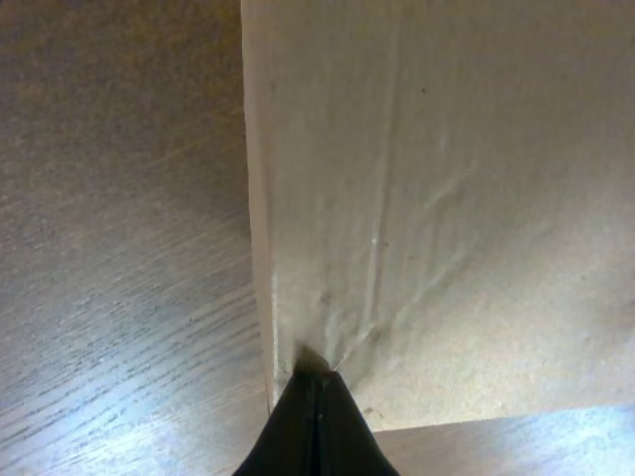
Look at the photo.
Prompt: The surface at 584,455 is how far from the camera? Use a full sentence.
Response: The range from the camera to the surface at 584,455 is 29.1 cm.

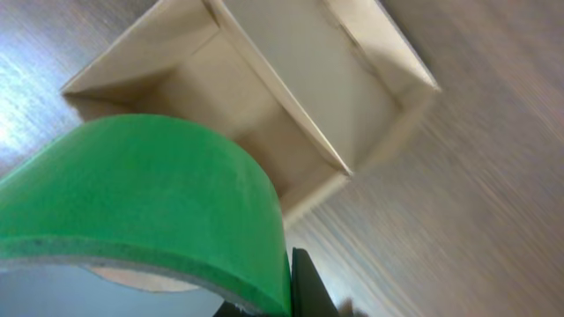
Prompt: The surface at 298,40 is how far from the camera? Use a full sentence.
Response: The range from the camera to the surface at 298,40 is 30.5 cm.

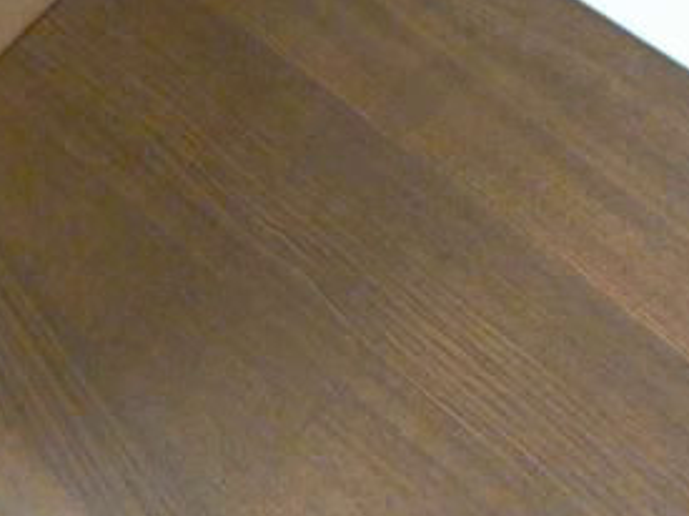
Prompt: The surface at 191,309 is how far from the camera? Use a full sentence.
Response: The range from the camera to the surface at 191,309 is 47.3 cm.

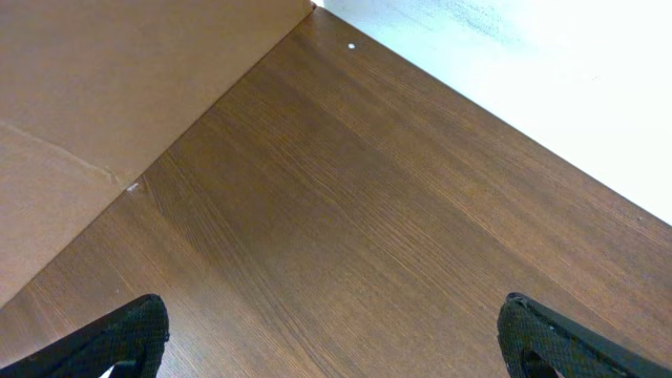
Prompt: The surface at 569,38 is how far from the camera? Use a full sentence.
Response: The range from the camera to the surface at 569,38 is 33.4 cm.

